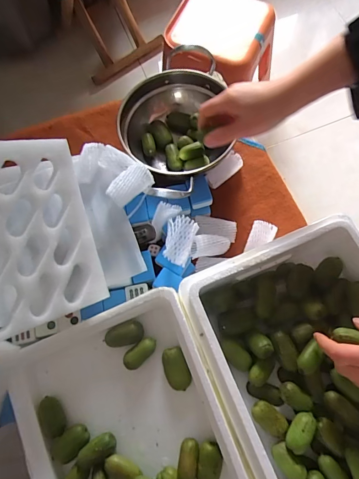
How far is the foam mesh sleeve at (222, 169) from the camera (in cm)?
54.7
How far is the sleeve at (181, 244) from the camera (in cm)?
45.3
